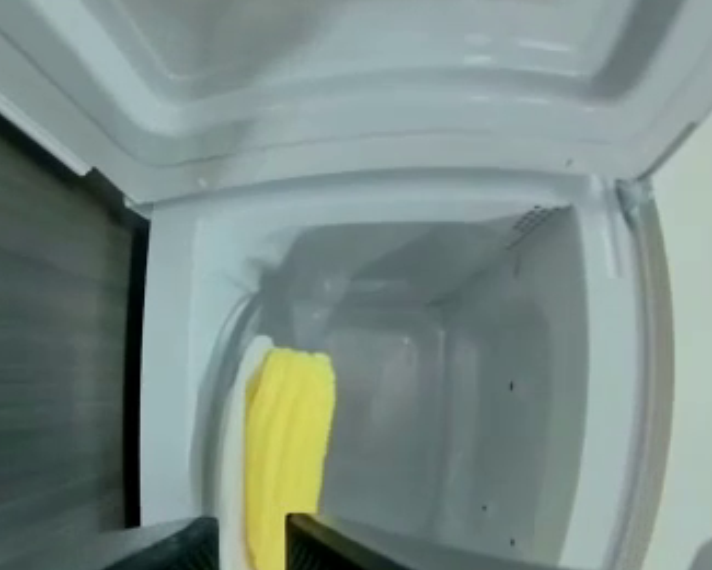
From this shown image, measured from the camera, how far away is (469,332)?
33.0 cm

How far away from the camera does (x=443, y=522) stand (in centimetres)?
31.9

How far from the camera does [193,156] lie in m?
0.120

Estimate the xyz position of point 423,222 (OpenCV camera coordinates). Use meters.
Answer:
(0.034, -0.031, 0.174)

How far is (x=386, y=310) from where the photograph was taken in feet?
1.304

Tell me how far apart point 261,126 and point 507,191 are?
105mm

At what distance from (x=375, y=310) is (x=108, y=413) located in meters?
0.312

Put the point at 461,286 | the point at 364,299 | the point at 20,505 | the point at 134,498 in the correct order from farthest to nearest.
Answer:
the point at 364,299, the point at 461,286, the point at 134,498, the point at 20,505

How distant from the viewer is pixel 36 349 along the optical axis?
0.088 m

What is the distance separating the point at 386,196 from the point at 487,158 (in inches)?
1.73

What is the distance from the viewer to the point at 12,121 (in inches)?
3.02

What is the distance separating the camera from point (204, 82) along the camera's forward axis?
0.316ft

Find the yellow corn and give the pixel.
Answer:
[288, 457]

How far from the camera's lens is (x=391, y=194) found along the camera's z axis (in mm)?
152

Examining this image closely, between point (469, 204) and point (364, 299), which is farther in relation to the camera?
point (364, 299)

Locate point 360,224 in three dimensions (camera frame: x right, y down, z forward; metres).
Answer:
(0.003, -0.031, 0.175)

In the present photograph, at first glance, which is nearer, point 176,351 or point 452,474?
point 176,351

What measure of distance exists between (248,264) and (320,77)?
0.135m
